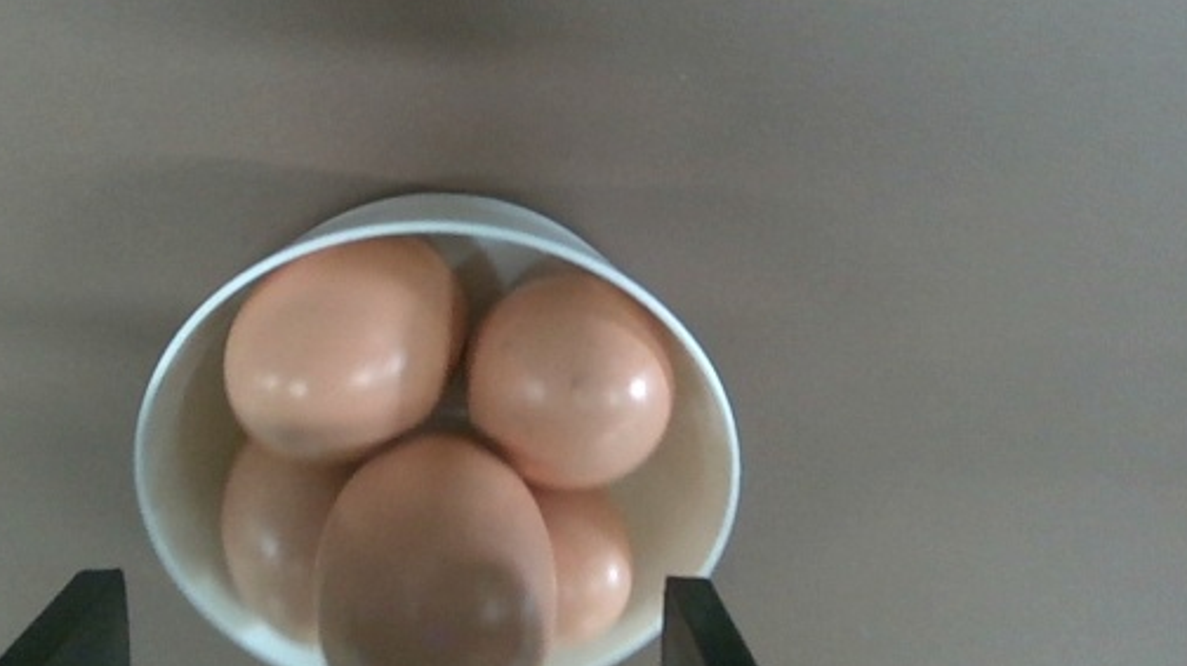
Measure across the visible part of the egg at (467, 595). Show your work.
True size ≈ 4.1 cm
Edge pixels: (319, 595), (554, 595)
Size in the image = 554 - 319 = 235 px
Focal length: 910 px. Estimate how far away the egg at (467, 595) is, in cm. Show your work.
Depth = focal length · true size / size in the image = 910 · 4.1 / 235 = 15.9 cm
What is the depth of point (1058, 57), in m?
0.19
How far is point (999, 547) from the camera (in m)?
0.24
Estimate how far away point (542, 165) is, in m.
0.20
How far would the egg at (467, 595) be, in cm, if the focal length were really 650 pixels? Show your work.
Depth = focal length · true size / size in the image = 650 · 4.1 / 235 = 11.3 cm
